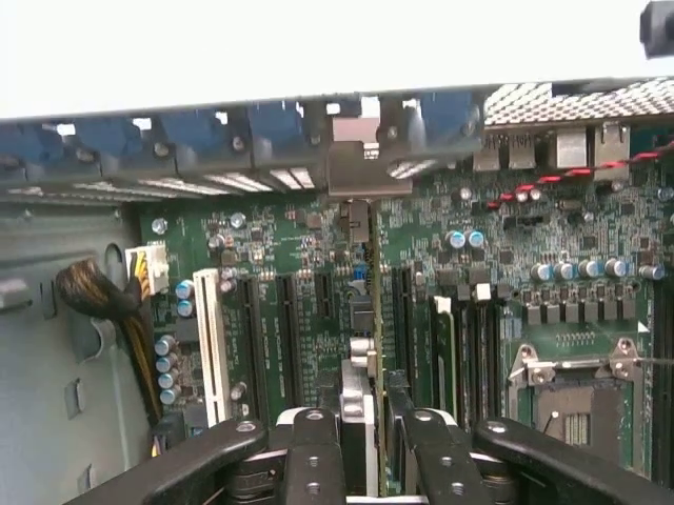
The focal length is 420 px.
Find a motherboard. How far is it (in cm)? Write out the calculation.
Pixel: (511, 279)
Opposite edges: (169, 274), (653, 318)
Span in the image = sqrt((653 - 169)^2 + (318 - 274)^2) = 486 px
Real span: about 26.5 cm
Distance = focal length * real span / span in the image = 420 * 26.5 / 486 = 22.9 cm
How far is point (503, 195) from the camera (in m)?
0.196
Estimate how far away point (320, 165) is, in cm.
11.9
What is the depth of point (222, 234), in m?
0.219
